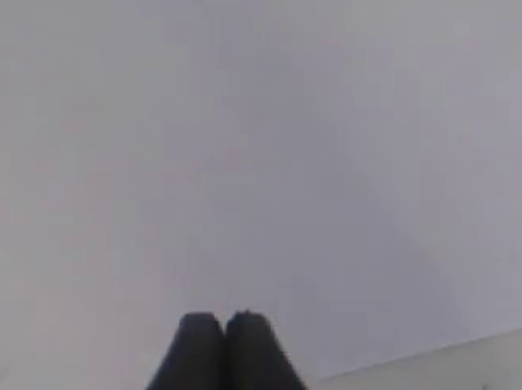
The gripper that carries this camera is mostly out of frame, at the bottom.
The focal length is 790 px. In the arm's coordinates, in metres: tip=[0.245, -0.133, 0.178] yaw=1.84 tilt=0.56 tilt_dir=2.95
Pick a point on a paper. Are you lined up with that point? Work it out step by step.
Paper: at (148, 82)
Spot straight below the gripper: (89, 314)
Gap right in the image ≈ 0.020 m
Gap up in the image ≈ 0.085 m
Image right, in the arm's axes = (cos(yaw), sin(yaw)) = (cos(1.84), sin(1.84)) = (-0.266, 0.964)
Image up, in the arm's axes = (-sin(yaw), cos(yaw)) = (-0.964, -0.266)
Move = gap right × image right + gap up × image up = 0.020 × (-0.266, 0.964) + 0.085 × (-0.964, -0.266) = (-0.087, -0.003) m
Target = tip + move = (0.245, -0.133) + (-0.087, -0.003) = (0.158, -0.136) m
Length of the move = √((-0.087)² + (-0.003)²) = 0.087 m
Lined up (within 0.02 m)? 0.087 ≥ 0.02, so no
